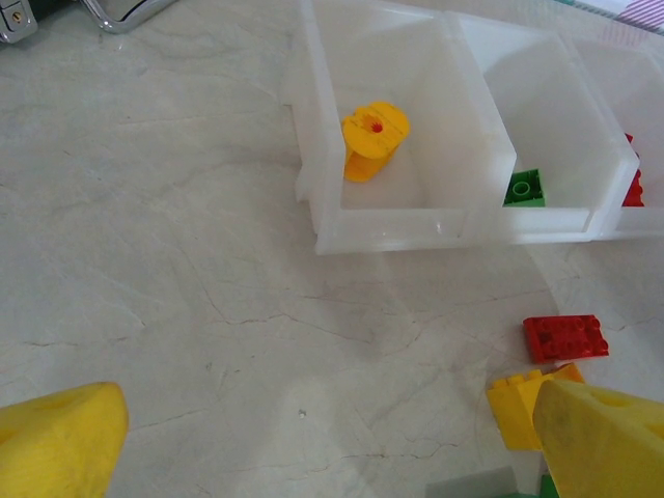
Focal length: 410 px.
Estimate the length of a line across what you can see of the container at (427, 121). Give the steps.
True size: about 25.5 cm
Edge pixels: (294, 128), (612, 112)
Size in the image = sqrt((612 - 294)^2 + (128 - 112)^2) = 318 px
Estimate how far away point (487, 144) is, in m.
0.266
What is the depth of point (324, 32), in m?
0.302
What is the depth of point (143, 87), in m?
0.300
